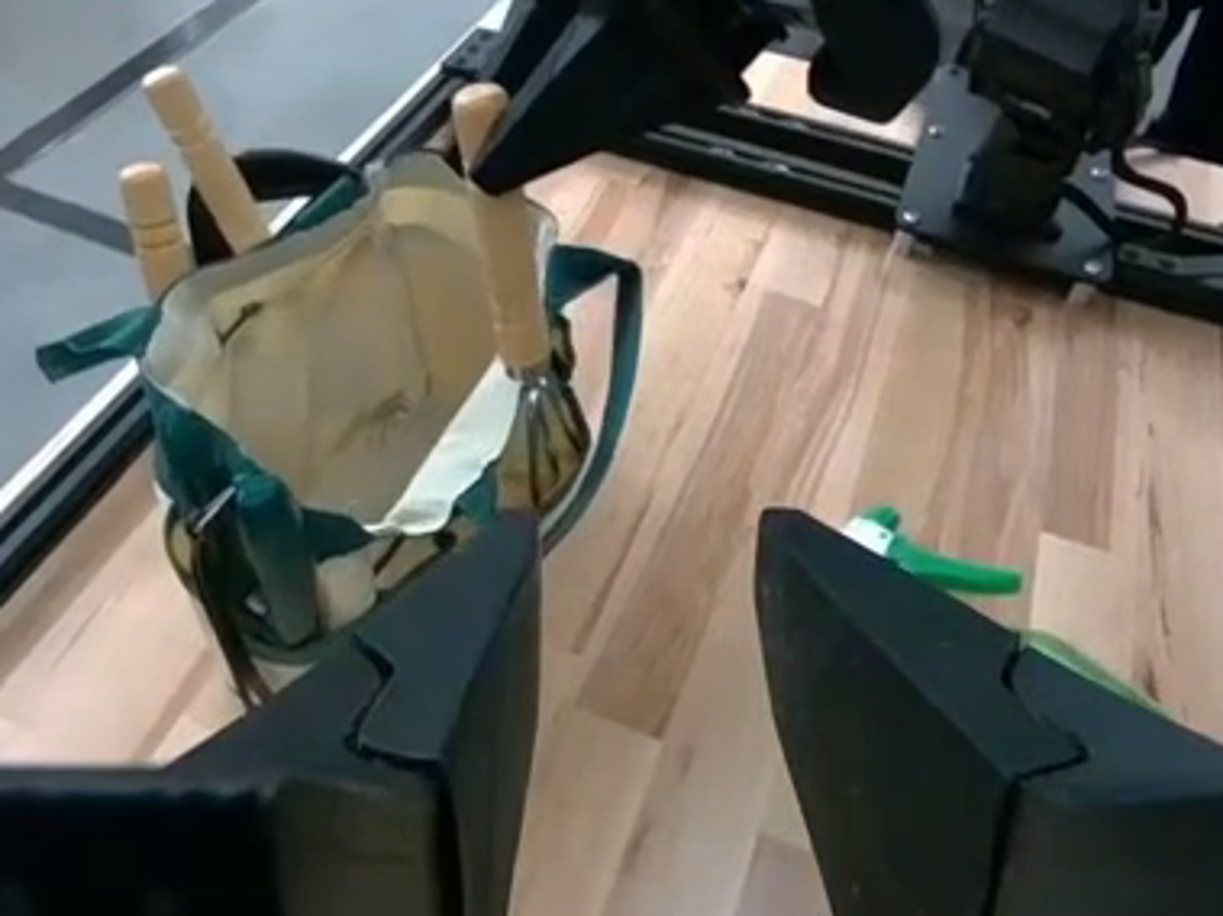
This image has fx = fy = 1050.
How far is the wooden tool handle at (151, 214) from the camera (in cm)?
37.1
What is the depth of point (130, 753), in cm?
39.9
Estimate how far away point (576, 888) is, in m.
0.375
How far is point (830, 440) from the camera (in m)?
0.536
